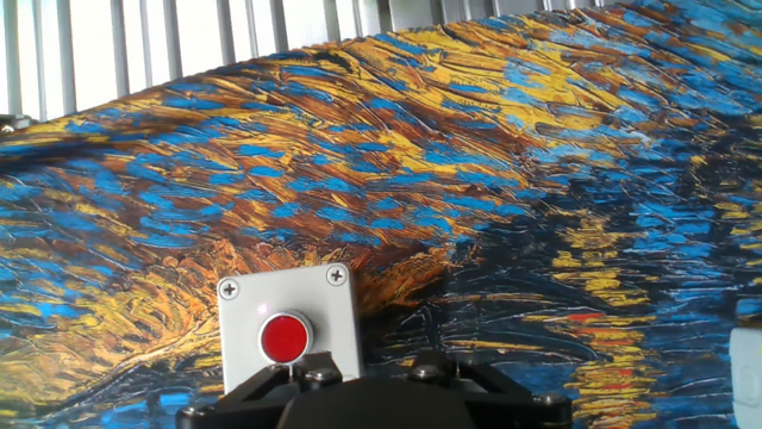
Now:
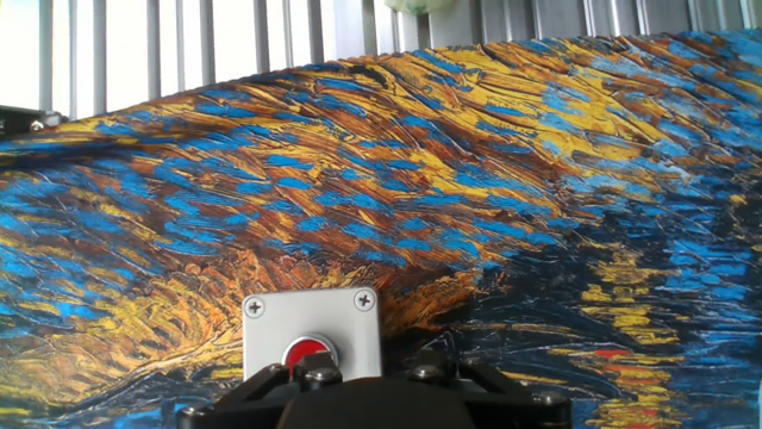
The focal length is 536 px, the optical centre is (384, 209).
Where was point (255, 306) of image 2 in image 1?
[229, 288]
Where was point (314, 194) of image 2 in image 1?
[287, 181]
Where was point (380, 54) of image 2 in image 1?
[343, 39]
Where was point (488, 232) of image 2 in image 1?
[459, 207]
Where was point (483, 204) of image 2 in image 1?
[453, 180]
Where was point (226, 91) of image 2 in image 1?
[193, 83]
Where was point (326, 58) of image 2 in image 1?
[291, 47]
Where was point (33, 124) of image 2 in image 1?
[4, 129]
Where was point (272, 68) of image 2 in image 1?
[237, 59]
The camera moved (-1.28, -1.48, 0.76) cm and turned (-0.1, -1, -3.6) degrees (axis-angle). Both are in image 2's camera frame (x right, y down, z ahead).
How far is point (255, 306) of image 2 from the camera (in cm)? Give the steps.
Match in image 1: (229, 288)
Lens distortion: small
Corrected for the turn = (229, 288) rotated by (0.1, 1, 3.6) degrees = (235, 277)
Disparity in y = 277 - 306 = -29 px
Pixels from centre = 277 - 209 = 68 px
Depth = (focal length * move down - pixels from centre * move ahead) / disparity = (536 * (-1.48) - 68 * 0.76) / (-29) = (-793.28 - 51.68) / (-29) = -844.96 / (-29) = 29.1 cm
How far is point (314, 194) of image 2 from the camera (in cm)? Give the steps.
Match in image 1: (287, 181)
Lens distortion: small
Corrected for the turn = (287, 181) rotated by (0.1, 1, 3.6) degrees = (299, 174)
Disparity in y = 174 - 194 = -20 px
Pixels from centre = 174 - 209 = -35 px
Depth = (focal length * move down - pixels from centre * move ahead) / disparity = (536 * (-1.48) - (-35) * 0.76) / (-20) = (-793.28 - (-26.6)) / (-20) = -766.68 / (-20) = 38.3 cm
